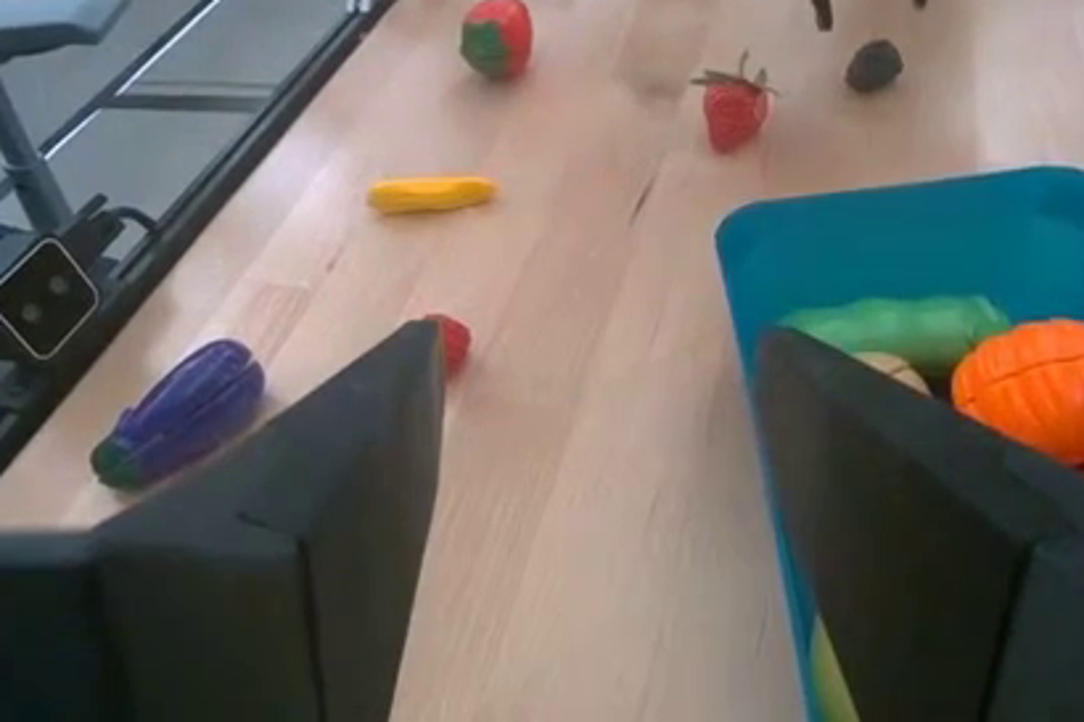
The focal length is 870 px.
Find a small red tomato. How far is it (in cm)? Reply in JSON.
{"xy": [501, 19], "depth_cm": 50.7}
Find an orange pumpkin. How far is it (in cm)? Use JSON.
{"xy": [1053, 382], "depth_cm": 25.4}
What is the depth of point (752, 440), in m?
0.312
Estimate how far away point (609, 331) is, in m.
0.365
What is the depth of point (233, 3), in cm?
313.7
